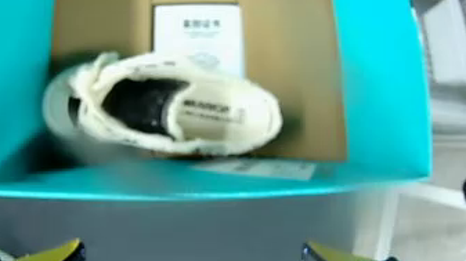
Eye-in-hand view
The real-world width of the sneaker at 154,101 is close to 3.3 inches.
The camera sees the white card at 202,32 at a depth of 13.6 inches.
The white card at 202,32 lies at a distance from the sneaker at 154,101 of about 5.3 inches.
